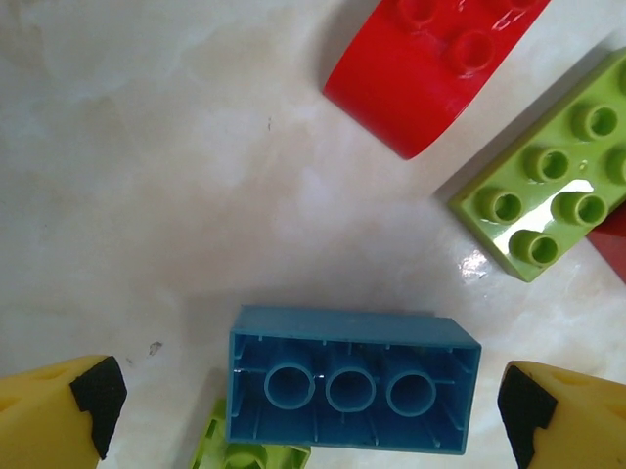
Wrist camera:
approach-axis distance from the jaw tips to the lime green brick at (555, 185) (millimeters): 32
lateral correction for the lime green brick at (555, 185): right
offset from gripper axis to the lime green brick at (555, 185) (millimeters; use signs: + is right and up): (67, 39)
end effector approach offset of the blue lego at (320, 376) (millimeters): 9
